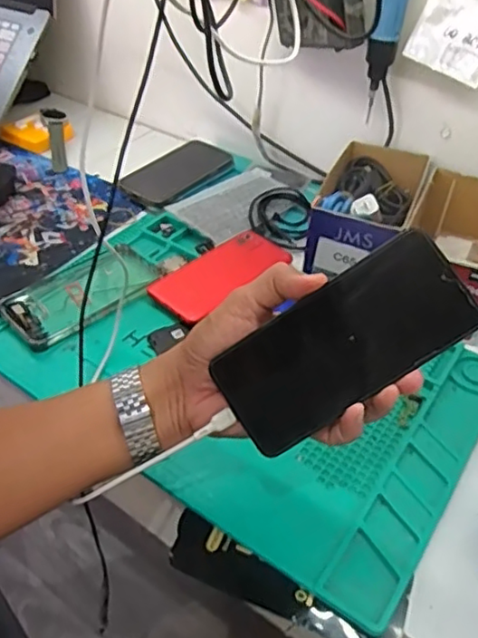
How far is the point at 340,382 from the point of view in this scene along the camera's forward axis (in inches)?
15.20

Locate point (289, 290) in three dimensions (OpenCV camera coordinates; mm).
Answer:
(31, -20, 395)

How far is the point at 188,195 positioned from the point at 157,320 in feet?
0.72

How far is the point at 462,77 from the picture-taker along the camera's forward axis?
0.65 m

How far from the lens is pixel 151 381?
41.4 centimetres

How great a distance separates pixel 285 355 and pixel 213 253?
12.62 inches

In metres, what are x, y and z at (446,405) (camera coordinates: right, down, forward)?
(0.184, 0.075, 0.562)

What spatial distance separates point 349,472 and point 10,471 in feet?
0.86

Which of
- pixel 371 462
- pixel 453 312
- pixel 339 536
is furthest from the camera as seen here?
pixel 371 462

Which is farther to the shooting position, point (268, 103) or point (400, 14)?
point (268, 103)

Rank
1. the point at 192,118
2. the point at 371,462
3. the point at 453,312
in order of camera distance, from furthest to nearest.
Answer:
the point at 192,118 > the point at 371,462 > the point at 453,312

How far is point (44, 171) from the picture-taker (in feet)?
2.70

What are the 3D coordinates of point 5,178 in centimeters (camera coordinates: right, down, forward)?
(-30.8, -18.6, 77.5)

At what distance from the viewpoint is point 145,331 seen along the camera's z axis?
1.986 feet

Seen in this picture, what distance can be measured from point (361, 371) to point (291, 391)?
0.149ft

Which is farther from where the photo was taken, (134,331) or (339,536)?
(134,331)

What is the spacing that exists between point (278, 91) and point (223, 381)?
52.7cm

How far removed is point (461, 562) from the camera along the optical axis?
18.01 inches

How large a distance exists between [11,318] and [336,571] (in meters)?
0.38

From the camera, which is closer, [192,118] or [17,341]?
[17,341]

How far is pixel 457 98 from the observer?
67.7 centimetres

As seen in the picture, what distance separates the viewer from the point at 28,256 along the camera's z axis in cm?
68.2

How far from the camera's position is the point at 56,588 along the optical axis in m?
1.17
